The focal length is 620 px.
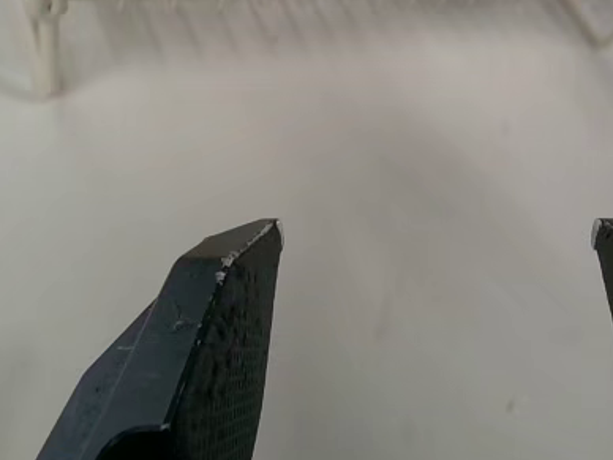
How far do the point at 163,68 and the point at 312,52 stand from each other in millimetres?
47

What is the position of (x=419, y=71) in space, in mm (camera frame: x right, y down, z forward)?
(38, -53, 205)

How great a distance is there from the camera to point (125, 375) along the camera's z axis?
66 mm

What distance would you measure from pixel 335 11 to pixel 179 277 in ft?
0.50

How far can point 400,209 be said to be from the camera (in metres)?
0.17

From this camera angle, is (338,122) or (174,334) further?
(338,122)

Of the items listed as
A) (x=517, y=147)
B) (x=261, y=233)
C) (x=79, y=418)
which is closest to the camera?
(x=79, y=418)

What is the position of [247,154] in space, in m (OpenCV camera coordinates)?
(-0.015, -0.020, 0.168)

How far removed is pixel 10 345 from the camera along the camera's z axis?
12.7 centimetres

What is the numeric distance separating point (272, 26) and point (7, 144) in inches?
3.31

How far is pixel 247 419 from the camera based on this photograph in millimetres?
80

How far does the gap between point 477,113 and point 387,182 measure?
0.05 metres

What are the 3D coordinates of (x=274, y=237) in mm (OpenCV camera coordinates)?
(-5, 1, 100)

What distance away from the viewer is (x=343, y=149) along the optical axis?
0.18 metres

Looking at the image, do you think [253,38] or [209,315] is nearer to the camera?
[209,315]

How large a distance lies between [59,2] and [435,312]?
4.52 inches

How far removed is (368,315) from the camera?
5.93 inches

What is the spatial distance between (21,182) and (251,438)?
91 millimetres

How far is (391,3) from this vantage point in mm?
216

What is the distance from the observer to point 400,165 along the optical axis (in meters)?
0.18

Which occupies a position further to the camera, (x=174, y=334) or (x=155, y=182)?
(x=155, y=182)

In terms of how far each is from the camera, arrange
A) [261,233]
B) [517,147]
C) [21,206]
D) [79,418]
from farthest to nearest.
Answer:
[517,147] > [21,206] > [261,233] > [79,418]

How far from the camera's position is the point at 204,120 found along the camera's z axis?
0.17 metres
